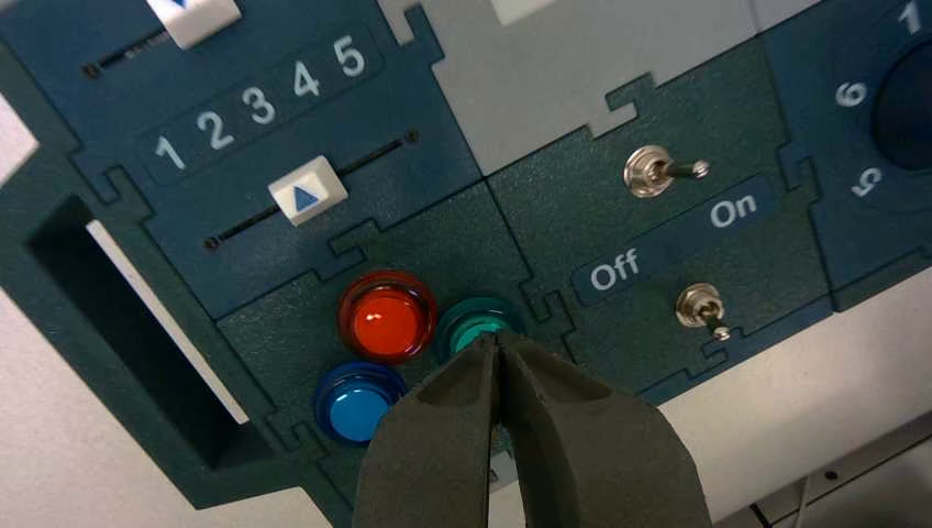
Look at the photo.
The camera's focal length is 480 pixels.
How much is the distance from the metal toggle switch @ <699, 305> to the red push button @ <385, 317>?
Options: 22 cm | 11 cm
11 cm

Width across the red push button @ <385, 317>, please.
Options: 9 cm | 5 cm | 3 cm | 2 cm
3 cm

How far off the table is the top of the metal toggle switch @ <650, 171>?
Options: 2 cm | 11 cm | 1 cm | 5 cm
11 cm

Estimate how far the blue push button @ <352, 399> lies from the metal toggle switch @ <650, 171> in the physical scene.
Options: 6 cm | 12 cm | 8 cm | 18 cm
12 cm

